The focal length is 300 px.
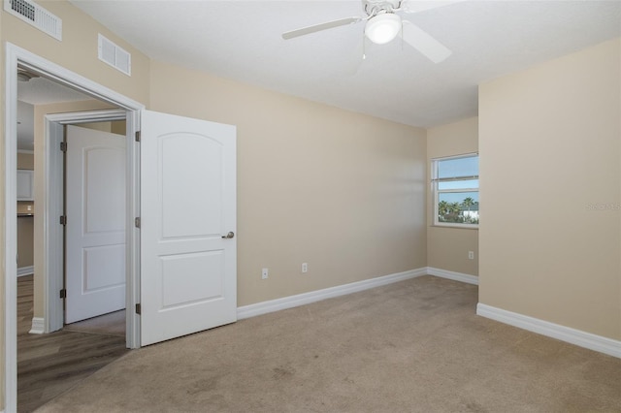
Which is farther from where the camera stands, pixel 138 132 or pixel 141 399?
pixel 138 132

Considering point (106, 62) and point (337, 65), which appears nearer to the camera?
point (106, 62)

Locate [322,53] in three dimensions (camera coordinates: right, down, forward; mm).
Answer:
(106, -1331, 2576)

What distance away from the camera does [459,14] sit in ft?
6.70

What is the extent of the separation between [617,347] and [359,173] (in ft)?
10.00

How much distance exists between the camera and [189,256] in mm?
2764

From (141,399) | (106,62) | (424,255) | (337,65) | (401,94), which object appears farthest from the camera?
(424,255)

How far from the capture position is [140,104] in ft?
8.47

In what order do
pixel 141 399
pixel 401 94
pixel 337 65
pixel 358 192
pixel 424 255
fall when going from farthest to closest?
pixel 424 255 → pixel 358 192 → pixel 401 94 → pixel 337 65 → pixel 141 399

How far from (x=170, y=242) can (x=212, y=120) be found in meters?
1.30

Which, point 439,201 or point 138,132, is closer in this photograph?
point 138,132

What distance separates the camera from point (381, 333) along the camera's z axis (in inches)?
112

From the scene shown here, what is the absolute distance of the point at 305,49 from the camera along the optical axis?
8.25 ft

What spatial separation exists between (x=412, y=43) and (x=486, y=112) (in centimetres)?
192

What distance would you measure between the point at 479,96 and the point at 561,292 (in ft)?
6.97

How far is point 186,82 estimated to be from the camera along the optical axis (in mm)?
2914

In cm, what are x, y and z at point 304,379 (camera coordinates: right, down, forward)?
(-4, 122, 209)

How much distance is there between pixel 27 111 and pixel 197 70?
9.45ft

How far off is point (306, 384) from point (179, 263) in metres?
1.53

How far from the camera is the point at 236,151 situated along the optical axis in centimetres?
312

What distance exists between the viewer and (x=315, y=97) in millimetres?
3658

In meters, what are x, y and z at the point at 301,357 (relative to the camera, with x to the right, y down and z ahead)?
(-0.07, 1.22, 2.39)

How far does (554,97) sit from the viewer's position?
2.74 metres
